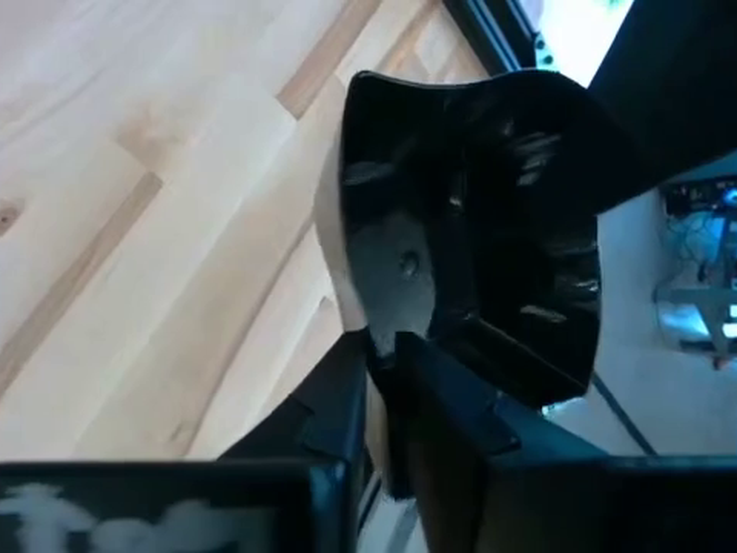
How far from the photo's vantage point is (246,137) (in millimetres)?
317

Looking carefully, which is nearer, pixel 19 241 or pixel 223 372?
pixel 19 241

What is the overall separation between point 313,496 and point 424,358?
6.0cm

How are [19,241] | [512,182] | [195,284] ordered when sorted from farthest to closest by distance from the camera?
[195,284]
[19,241]
[512,182]

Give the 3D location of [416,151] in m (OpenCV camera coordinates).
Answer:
(0.012, -0.031, 0.125)

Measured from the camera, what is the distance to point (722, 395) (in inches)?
150.51

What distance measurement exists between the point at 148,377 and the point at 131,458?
0.147ft

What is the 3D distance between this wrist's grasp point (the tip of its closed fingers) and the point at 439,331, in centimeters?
2.9

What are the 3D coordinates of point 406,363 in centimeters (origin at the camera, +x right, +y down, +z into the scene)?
(0.7, 1.6, 9.6)

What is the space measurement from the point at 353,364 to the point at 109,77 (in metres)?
0.25

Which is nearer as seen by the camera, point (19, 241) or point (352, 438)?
point (352, 438)

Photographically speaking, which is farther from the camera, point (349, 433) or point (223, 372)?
point (223, 372)

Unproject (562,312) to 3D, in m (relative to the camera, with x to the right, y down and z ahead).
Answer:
(0.052, 0.010, 0.136)

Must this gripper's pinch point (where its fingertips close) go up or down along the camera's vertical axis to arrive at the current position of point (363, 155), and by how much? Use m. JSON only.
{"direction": "up", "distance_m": 0.046}

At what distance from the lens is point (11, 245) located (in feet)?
0.76

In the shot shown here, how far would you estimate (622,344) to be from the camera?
9.032 ft

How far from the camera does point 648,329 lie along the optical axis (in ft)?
9.80

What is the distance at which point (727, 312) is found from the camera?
117.09 inches

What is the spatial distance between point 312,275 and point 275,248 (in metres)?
0.04

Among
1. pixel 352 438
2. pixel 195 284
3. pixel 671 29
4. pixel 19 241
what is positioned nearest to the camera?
pixel 352 438

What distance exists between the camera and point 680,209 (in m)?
3.14

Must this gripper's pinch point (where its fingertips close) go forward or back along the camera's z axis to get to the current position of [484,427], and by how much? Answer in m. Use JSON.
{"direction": "back", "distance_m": 0.041}

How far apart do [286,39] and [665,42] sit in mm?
282

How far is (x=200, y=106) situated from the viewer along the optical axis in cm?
29.6

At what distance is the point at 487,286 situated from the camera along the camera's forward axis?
0.462ft

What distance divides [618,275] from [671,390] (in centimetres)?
102.7

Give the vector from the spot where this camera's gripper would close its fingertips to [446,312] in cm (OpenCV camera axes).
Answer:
(1.6, -0.8, 2.7)
